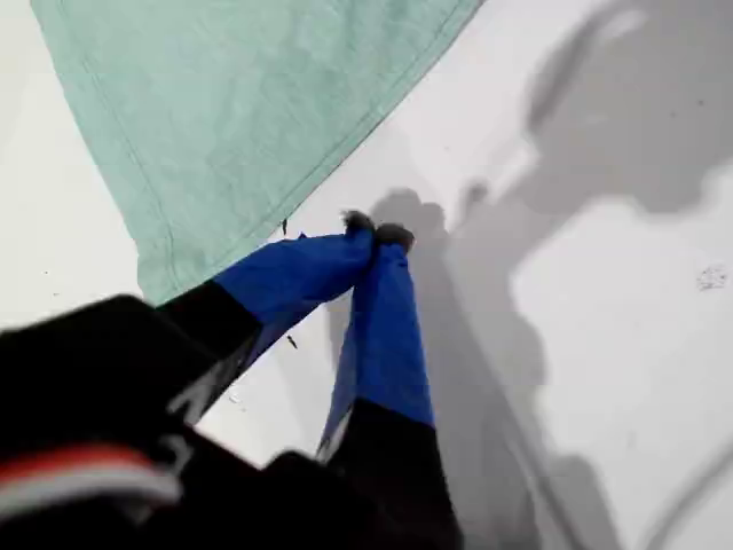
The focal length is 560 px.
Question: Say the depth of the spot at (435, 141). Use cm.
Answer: 18 centimetres

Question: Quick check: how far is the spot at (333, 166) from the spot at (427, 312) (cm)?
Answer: 6 centimetres

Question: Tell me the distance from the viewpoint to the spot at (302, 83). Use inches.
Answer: 8 inches

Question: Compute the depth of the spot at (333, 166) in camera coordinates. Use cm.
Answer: 20 centimetres

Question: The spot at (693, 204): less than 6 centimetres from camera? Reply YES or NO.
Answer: NO

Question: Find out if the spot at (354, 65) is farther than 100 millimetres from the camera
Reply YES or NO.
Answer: YES

